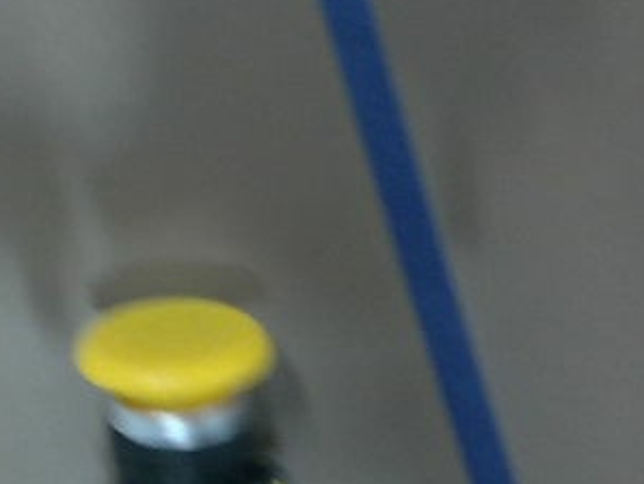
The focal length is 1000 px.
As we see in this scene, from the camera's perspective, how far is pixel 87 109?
0.681ft

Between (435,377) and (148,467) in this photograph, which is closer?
(148,467)

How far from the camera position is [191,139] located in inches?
8.35

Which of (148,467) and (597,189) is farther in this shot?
(597,189)

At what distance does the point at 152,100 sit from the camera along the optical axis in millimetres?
209

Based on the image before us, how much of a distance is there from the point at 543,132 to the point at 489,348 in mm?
49

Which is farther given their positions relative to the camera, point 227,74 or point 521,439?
point 521,439

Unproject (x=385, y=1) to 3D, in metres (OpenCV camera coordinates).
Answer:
(0.013, -0.050, 0.210)

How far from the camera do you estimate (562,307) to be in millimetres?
231

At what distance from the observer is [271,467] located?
0.223 metres

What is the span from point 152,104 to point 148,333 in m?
0.048

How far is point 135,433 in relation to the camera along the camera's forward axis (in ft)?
0.640

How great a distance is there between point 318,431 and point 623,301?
73mm

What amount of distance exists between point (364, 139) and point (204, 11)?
4.3 centimetres

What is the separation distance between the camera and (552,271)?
8.99 inches

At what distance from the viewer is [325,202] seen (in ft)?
0.718

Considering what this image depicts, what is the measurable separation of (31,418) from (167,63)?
0.085m

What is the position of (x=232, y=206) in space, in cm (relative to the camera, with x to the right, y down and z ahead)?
(-1.9, -0.8, 21.7)

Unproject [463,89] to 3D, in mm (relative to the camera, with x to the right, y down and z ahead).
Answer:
(30, -32, 217)

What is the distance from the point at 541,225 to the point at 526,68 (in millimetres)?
34

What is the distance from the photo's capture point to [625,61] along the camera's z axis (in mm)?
220
